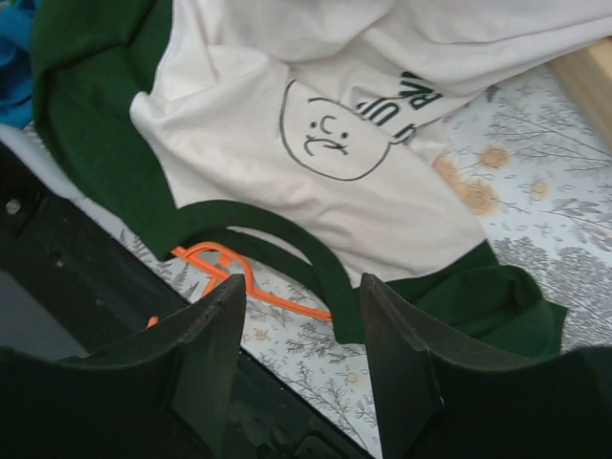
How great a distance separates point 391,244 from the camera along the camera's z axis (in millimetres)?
299

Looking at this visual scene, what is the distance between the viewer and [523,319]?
0.25 meters

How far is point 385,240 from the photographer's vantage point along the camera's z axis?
0.30 meters

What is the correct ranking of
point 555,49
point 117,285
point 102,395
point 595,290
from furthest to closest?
point 117,285
point 595,290
point 555,49
point 102,395

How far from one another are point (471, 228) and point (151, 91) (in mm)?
270

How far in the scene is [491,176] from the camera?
0.33m

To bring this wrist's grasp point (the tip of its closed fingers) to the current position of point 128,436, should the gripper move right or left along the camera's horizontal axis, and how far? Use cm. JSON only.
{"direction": "left", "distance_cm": 2.7}

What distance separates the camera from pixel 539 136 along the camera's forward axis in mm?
319

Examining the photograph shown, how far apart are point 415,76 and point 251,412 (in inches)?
13.58

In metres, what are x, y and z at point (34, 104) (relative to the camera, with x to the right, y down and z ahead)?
(-0.198, -0.094, 0.271)

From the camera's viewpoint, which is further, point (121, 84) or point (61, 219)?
point (61, 219)

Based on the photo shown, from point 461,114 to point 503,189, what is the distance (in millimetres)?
77

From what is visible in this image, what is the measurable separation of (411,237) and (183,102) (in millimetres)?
200

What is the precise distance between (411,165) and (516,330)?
0.14 meters

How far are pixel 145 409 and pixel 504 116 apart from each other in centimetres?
35.9

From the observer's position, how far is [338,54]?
0.952 feet

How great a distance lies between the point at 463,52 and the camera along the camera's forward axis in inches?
11.14

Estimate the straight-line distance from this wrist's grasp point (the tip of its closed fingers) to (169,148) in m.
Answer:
0.17

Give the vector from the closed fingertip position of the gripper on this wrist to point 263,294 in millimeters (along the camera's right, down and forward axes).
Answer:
(-37, 35, 186)

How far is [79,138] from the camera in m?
0.28

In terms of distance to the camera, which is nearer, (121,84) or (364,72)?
(121,84)

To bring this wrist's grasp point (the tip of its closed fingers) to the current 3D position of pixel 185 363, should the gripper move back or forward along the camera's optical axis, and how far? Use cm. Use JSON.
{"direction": "back", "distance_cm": 7.3}

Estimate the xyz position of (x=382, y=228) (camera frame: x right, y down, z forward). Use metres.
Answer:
(0.060, -0.005, 0.300)

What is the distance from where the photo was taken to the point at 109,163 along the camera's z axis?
0.29 meters

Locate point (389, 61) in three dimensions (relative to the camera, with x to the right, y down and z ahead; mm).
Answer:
(66, -137, 297)

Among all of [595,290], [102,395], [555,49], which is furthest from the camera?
[595,290]

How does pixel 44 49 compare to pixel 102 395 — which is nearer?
pixel 102 395
